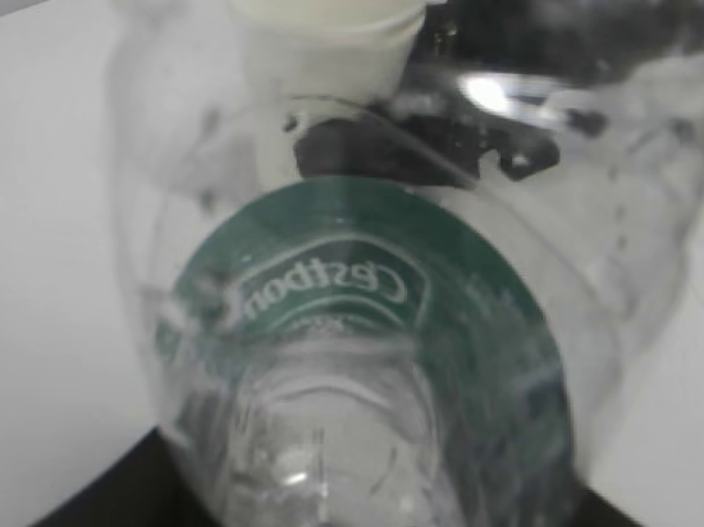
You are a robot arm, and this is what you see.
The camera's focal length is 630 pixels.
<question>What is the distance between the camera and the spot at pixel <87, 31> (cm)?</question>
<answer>44.2</answer>
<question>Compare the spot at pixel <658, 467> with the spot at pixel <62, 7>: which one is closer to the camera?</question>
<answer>spot at pixel <658, 467></answer>
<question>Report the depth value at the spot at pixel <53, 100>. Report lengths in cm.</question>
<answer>35.3</answer>
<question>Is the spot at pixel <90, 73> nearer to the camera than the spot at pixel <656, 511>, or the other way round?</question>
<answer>spot at pixel <656, 511></answer>
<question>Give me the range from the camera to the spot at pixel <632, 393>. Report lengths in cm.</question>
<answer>20.9</answer>
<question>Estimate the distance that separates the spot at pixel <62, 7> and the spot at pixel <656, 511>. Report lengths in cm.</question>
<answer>50.5</answer>
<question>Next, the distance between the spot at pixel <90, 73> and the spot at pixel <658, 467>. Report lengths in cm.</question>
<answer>36.5</answer>
